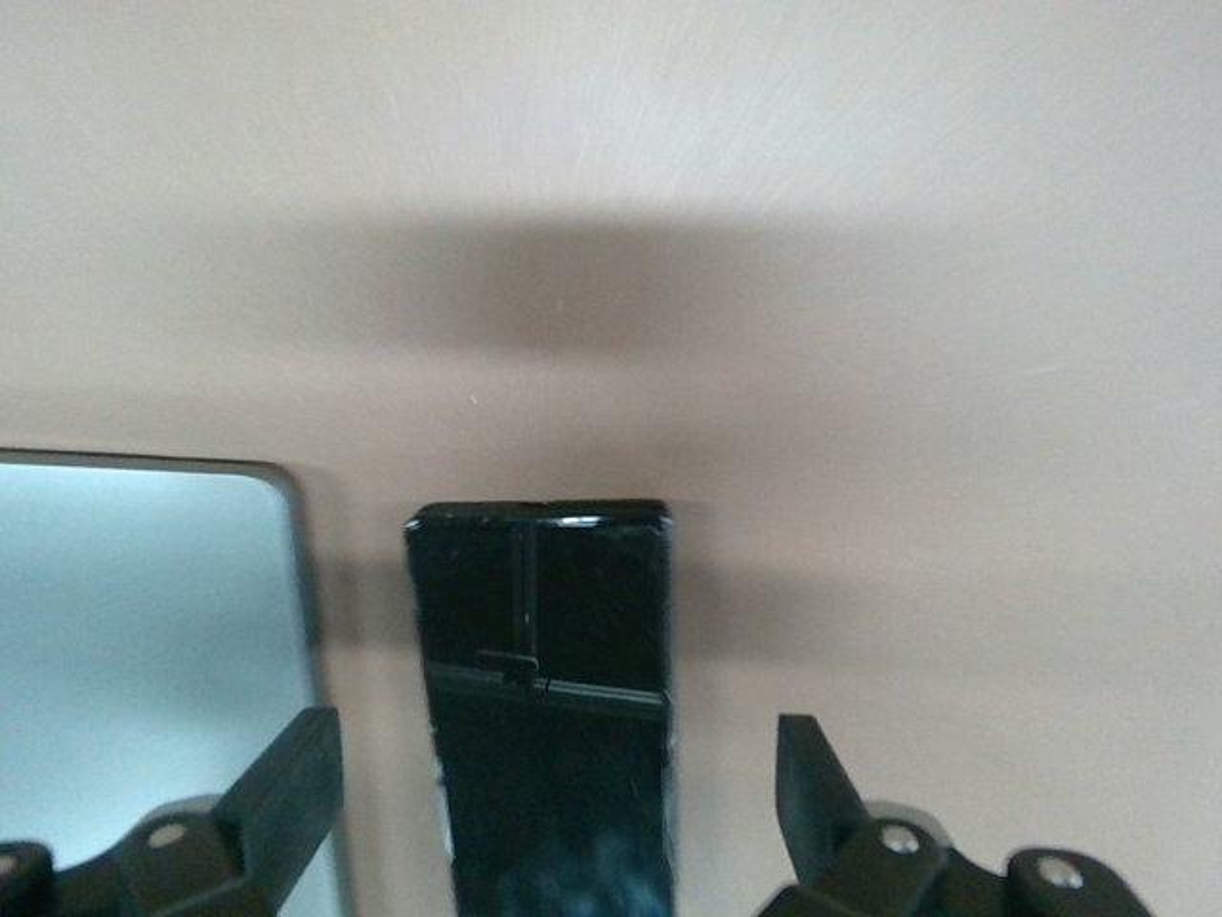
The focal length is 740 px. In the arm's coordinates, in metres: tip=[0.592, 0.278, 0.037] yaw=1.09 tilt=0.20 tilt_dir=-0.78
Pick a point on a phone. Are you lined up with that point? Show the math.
Phone: pixel (541, 597)
Where the gripper would land: (580, 654)
Gap right in the image ≈ -0.010 m
Gap up in the image ≈ 0.016 m
Image right, in the arm's axes = (cos(yaw), sin(yaw)) = (cos(1.09), sin(1.09)) = (0.462, 0.887)
Image up, in the arm's axes = (-sin(yaw), cos(yaw)) = (-0.887, 0.462)
Move = gap right × image right + gap up × image up = -0.010 × (0.462, 0.887) + 0.016 × (-0.887, 0.462) = (-0.019, -0.001) m
New position = tip + move = (0.592, 0.278) + (-0.019, -0.001) = (0.573, 0.277) m
Distance to move = √((-0.019)² + (-0.001)²) = 0.019 m
Lined up (within 0.02 m)? 0.019 < 0.02, so yes
